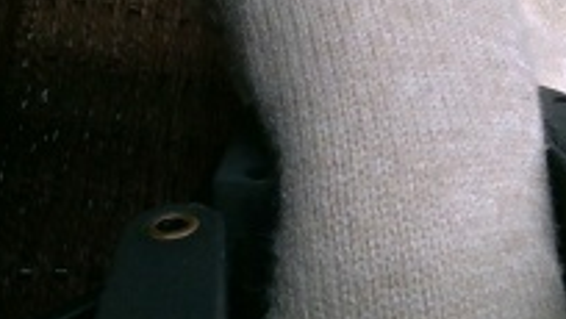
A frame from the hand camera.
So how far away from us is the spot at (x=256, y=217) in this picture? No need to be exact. 85 mm
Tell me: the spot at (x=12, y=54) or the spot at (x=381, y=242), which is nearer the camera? the spot at (x=381, y=242)
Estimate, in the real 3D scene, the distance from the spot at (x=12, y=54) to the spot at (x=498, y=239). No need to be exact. 192 mm
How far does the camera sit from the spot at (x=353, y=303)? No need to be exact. 75 mm
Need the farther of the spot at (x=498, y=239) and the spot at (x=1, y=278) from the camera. the spot at (x=1, y=278)
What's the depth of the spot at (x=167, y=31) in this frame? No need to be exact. 250 mm
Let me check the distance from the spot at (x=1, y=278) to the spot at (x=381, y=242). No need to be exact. 165 mm
